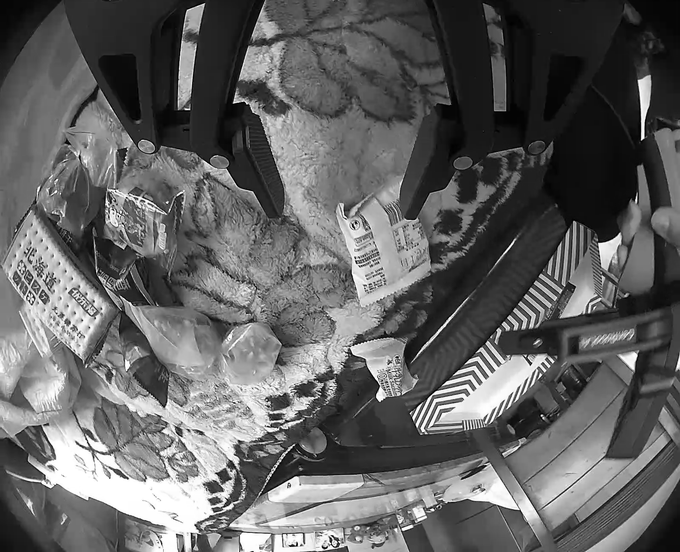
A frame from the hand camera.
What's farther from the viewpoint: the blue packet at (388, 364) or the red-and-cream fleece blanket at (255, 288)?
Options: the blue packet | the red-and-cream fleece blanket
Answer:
the blue packet
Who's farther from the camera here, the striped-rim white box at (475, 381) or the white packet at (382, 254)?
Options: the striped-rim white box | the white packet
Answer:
the striped-rim white box
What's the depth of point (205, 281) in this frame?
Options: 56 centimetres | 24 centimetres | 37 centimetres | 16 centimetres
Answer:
16 centimetres
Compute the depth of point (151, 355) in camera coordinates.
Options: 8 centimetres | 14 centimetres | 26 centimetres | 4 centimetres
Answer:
14 centimetres
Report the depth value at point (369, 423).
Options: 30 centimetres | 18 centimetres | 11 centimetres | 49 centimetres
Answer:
30 centimetres
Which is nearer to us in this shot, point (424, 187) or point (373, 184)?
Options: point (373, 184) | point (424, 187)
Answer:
point (424, 187)
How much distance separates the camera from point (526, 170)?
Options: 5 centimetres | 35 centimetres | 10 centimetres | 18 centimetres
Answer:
18 centimetres
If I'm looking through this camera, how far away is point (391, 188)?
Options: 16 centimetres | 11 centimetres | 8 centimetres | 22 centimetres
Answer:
16 centimetres
